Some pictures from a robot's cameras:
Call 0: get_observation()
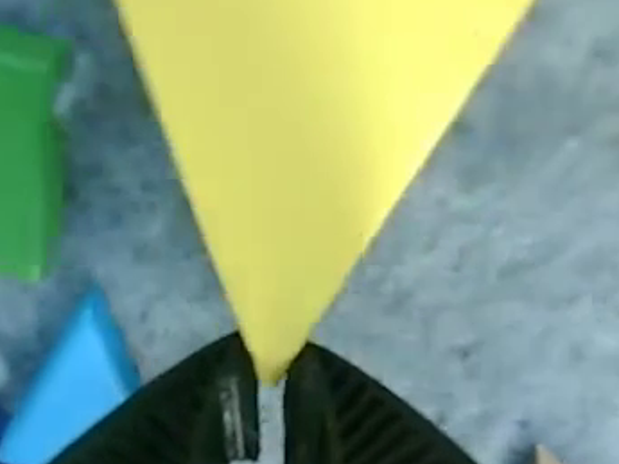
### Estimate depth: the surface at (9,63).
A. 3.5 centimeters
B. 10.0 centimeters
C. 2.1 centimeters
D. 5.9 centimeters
B.

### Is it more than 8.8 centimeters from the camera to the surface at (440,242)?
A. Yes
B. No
A.

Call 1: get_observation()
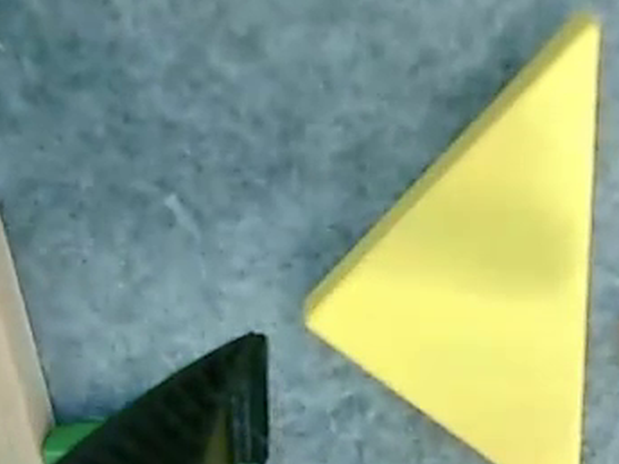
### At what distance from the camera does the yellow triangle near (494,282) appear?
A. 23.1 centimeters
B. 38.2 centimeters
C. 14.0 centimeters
C.

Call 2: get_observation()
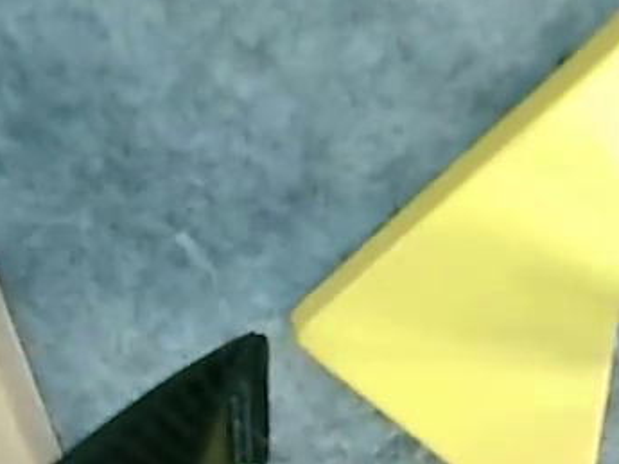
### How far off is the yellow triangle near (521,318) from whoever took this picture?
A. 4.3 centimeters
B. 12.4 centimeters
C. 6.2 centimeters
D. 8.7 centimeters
B.

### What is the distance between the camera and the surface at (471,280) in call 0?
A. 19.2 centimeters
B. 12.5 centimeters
B.

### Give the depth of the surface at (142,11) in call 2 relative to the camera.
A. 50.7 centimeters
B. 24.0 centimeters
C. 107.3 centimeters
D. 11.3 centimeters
D.

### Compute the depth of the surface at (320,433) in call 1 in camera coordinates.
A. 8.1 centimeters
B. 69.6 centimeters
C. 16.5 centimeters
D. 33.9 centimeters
C.

